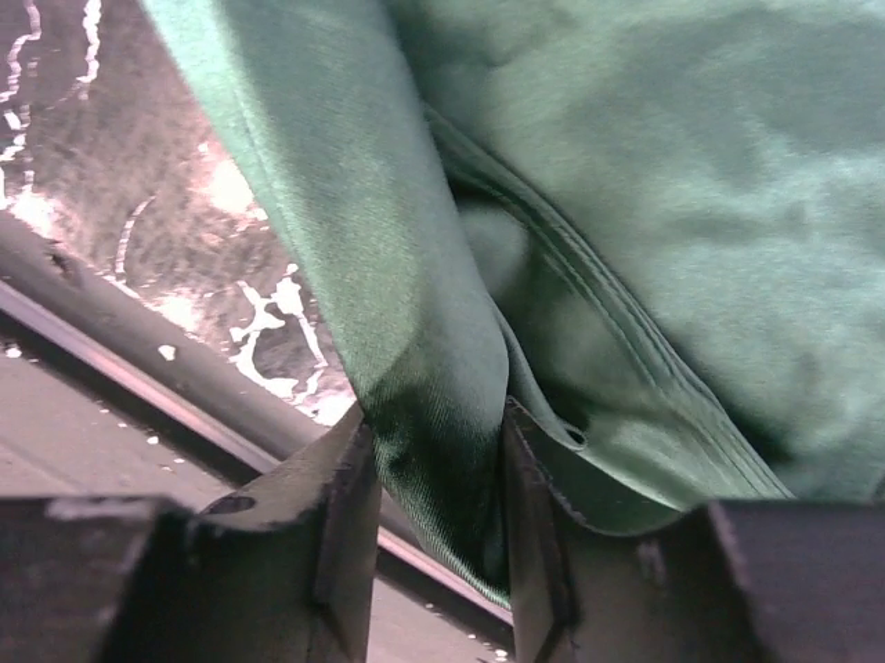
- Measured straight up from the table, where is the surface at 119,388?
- 0.0 inches
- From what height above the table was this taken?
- 5.2 inches
